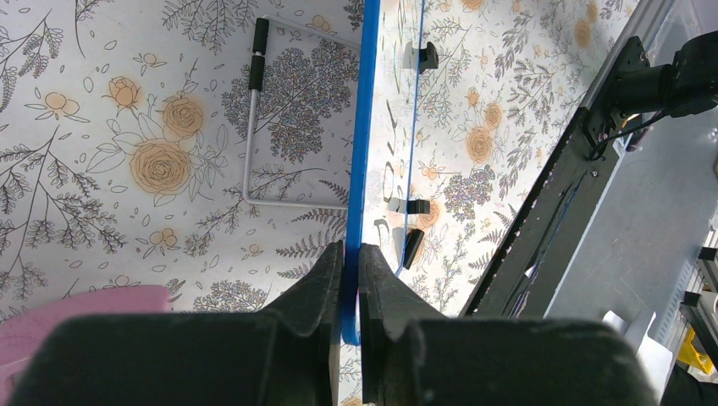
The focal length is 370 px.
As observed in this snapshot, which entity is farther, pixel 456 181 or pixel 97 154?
pixel 456 181

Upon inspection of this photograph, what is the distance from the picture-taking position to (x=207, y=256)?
0.929ft

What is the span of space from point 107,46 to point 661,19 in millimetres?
807

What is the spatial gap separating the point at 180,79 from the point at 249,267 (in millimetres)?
154

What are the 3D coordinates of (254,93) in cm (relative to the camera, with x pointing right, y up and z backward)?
(-8.5, 9.1, -29.0)

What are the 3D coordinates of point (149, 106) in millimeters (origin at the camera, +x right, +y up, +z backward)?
(-151, 71, -257)

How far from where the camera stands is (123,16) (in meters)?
0.246

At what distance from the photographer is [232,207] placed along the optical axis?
0.952 feet

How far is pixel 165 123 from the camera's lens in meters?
0.263

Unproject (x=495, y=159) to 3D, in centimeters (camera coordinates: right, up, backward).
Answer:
(16.2, 5.7, -43.7)

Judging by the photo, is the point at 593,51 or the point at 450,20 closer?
the point at 450,20

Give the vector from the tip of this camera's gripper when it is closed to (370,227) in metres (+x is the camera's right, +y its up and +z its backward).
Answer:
(0.006, 0.010, -0.003)

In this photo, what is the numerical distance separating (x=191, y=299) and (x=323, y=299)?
0.772ft

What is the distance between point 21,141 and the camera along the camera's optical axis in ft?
0.738

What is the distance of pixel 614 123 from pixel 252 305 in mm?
571

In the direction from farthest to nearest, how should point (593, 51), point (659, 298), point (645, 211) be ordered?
point (659, 298) > point (645, 211) > point (593, 51)

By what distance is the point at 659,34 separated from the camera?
61.0cm

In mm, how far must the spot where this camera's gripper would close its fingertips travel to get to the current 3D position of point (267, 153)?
181

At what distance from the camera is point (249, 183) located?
29.6cm

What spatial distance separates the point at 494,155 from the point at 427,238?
13.9cm

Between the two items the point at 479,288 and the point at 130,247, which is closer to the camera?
the point at 130,247

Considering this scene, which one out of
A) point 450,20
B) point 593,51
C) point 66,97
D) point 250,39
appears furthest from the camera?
point 593,51

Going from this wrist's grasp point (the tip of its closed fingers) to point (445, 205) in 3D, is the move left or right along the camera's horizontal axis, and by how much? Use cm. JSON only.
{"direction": "right", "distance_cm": 9.6}

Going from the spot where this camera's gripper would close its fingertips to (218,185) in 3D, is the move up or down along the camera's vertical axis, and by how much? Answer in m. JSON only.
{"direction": "up", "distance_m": 0.035}

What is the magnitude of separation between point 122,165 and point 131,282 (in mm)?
83

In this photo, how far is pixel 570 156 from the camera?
0.510 meters

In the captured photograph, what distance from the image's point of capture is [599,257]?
56.4 cm
